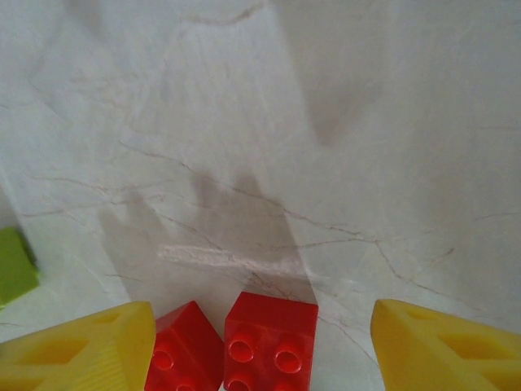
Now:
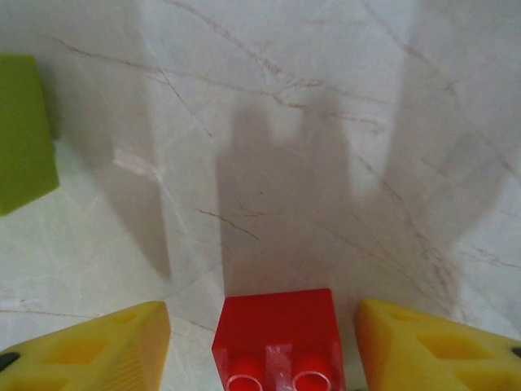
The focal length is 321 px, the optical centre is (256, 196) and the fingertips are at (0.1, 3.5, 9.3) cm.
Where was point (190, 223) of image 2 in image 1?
[107, 284]
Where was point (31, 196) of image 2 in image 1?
[23, 292]
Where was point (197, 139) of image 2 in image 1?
[90, 237]
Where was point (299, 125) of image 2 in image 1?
[128, 211]
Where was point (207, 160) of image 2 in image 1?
[99, 246]
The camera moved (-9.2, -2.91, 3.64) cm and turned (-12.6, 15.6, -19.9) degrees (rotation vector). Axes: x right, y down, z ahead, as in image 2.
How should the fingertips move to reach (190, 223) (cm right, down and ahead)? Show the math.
Match in image 1: (107, 284)
Lens distortion: small
Corrected for the turn = (107, 284) rotated by (12.6, -15.6, 19.9) degrees = (-26, 140)
Parallax in x = -26 - 190 = -216 px
Pixels from centre = -26 - 256 = -282 px
Depth = (focal length × move right - pixels from centre × move ahead) / parallax = (321 × (-9.2) - (-282) × 3.64) / (-216) = (-2953.2 - (-1026.48)) / (-216) = -1926.72 / (-216) = 8.9 cm
Right of the camera = (x - centre x) × depth / focal length = (190 - 256) × 8.9 / 321 = -1.8 cm
Down from the camera = (y - centre y) × depth / focal length = (223 - 196) × 8.9 / 321 = 0.7 cm
Offset = (right, down, depth) - fingertips = (-1.8, 0.7, 8.9) - (0.1, 3.5, 9.3) = (-1.9, -2.8, -0.4) cm
Would the fingertips close on that exact spot? no
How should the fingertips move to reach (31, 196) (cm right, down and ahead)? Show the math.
Match in image 1: (23, 292)
Lens distortion: small
Corrected for the turn = (23, 292) rotated by (12.6, -15.6, 19.9) degrees = (-155, 111)
Parallax in x = -155 - 31 = -186 px
Pixels from centre = -155 - 256 = -411 px
Depth = (focal length × move right - pixels from centre × move ahead) / parallax = (321 × (-9.2) - (-411) × 3.64) / (-186) = (-2953.2 - (-1496.04)) / (-186) = -1457.16 / (-186) = 7.8 cm
Right of the camera = (x - centre x) × depth / focal length = (31 - 256) × 7.8 / 321 = -5.5 cm
Down from the camera = (y - centre y) × depth / focal length = (196 - 196) × 7.8 / 321 = 0.0 cm
Offset = (right, down, depth) - fingertips = (-5.5, 0.0, 7.8) - (0.1, 3.5, 9.3) = (-5.6, -3.5, -1.5) cm
Would the fingertips close on that exact spot? no
